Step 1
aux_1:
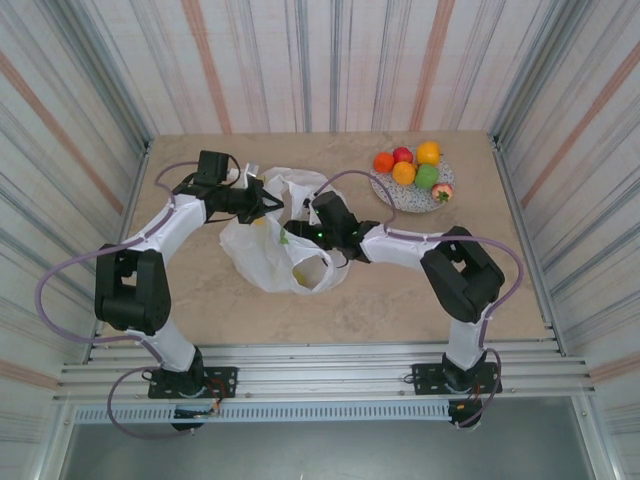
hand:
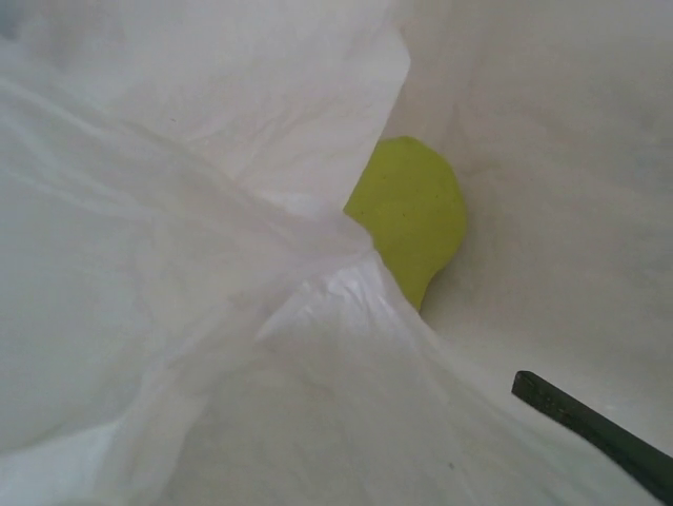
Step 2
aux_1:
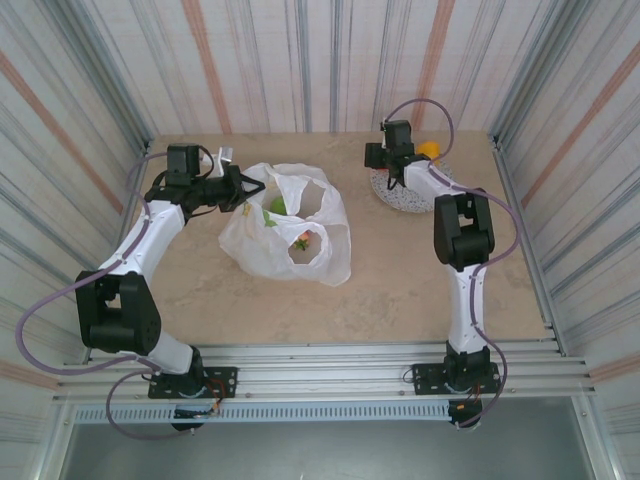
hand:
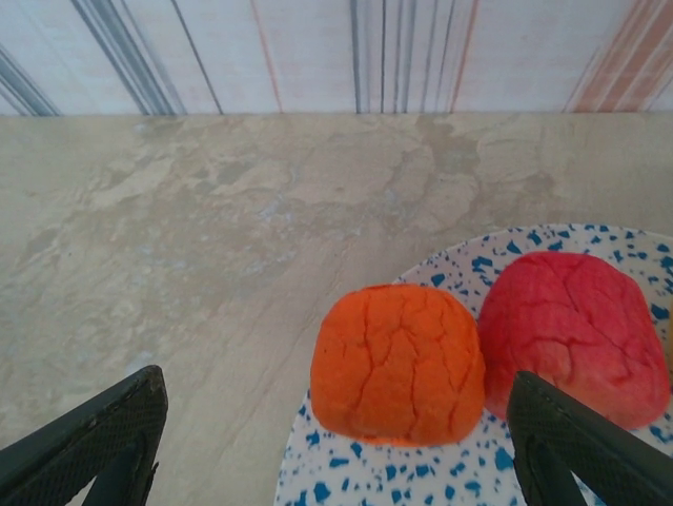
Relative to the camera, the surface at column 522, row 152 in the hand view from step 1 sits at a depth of 16.5 centimeters.
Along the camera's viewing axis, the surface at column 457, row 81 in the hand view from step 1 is 19.0 centimeters out.
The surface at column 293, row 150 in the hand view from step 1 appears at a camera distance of 23.4 centimeters.
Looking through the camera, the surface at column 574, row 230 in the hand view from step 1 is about 14.8 centimeters away.
